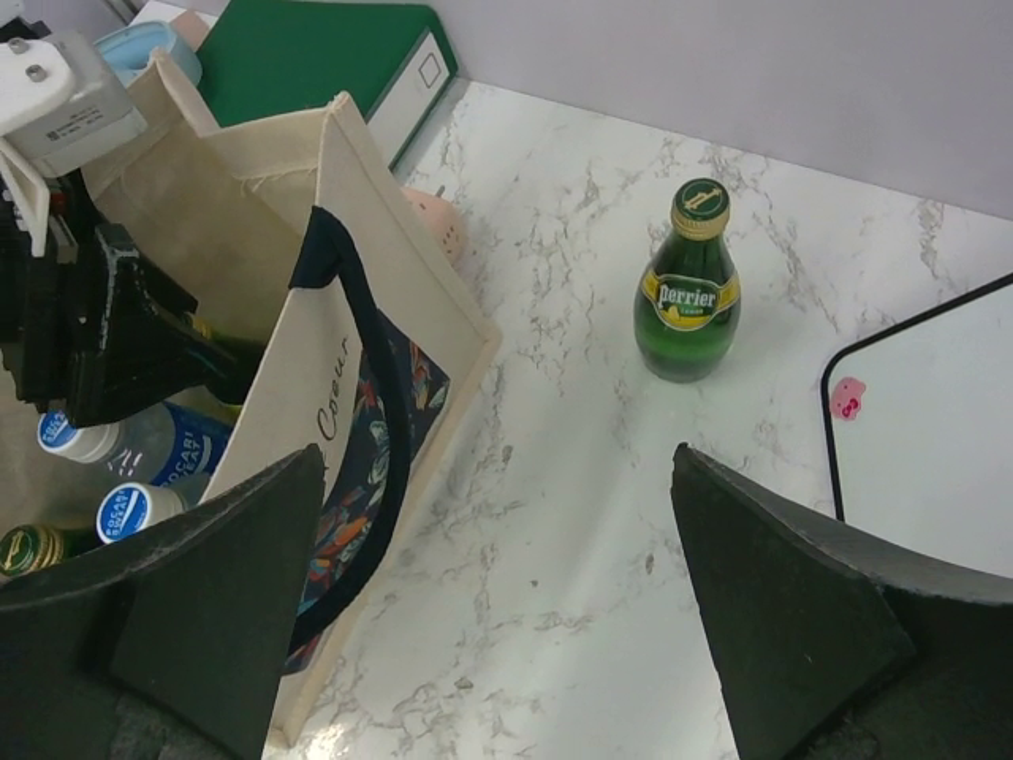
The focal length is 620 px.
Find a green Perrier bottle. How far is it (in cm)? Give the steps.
Position in the image: (689, 285)
Edges: (640, 279), (738, 279)
Size in pixels = 738 − 640 = 98 px
Real size ≈ 5.6 cm
Depth = focal length × real size / size in pixels = 620 × 5.6 / 98 = 35.4 cm
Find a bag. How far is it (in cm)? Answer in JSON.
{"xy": [269, 238], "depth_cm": 41.6}
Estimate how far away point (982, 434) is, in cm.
31.5
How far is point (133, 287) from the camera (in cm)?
26.2
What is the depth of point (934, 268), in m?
0.451
